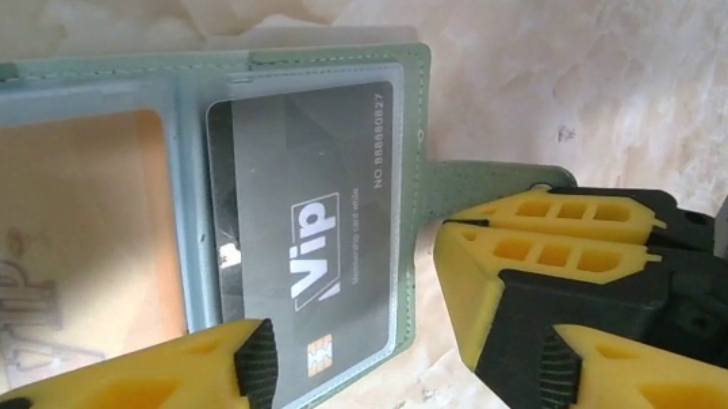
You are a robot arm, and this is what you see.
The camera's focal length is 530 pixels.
in-plane offset from the gripper's centerline to the tan card at 76,217: left by 6 cm / up by 2 cm
distance from fingertips to the dark card at 313,232: 5 cm
